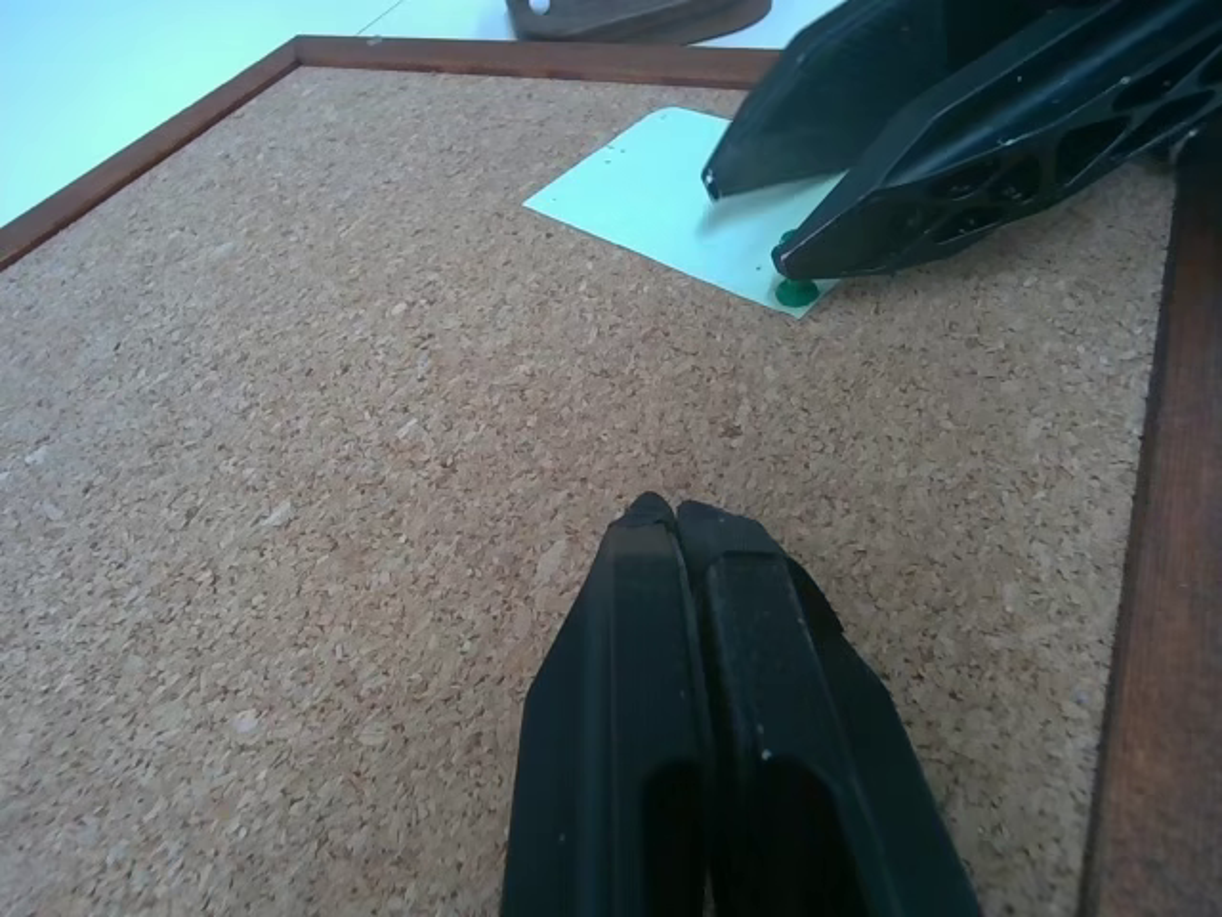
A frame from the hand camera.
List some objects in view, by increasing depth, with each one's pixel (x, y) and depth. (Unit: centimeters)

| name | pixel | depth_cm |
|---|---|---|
| cork board | [317, 440] | 13.1 |
| white paper | [644, 193] | 16.3 |

